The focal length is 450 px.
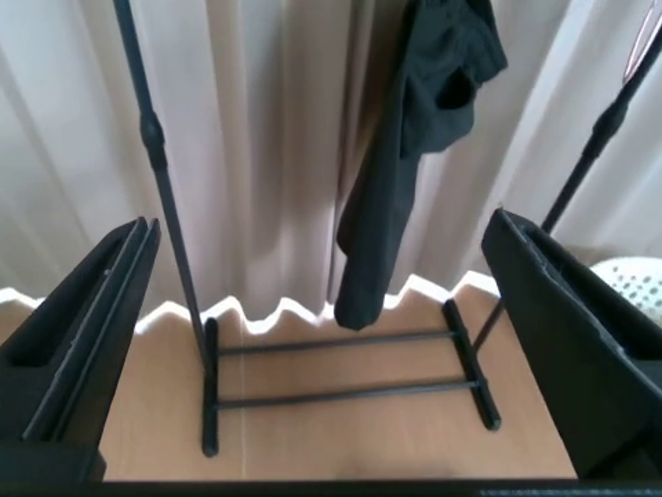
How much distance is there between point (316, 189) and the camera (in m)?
1.141

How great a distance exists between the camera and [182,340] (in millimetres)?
1376

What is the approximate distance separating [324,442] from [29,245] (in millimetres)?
958

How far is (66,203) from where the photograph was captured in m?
1.040

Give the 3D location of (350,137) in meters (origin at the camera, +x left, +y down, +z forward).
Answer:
(-0.040, -0.248, 1.021)

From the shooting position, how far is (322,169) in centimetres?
109.5

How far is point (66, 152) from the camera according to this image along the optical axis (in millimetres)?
933

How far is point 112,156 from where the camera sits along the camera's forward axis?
955 millimetres

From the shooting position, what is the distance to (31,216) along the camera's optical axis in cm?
106.7

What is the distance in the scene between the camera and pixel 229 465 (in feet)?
3.699

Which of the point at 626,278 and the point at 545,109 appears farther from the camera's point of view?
the point at 626,278

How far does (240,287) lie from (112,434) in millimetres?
529

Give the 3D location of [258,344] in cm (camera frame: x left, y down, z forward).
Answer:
(22.8, 29.6, 138.4)

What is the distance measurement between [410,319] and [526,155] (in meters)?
0.603

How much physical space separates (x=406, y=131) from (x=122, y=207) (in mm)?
817

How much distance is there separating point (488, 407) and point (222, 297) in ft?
2.739

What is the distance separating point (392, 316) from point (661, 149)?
0.826m

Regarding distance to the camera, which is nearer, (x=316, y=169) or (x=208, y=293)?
(x=316, y=169)

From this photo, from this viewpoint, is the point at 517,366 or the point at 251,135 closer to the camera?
the point at 251,135

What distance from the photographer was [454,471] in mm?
1174

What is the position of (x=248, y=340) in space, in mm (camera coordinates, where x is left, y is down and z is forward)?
(260, 285, 1393)
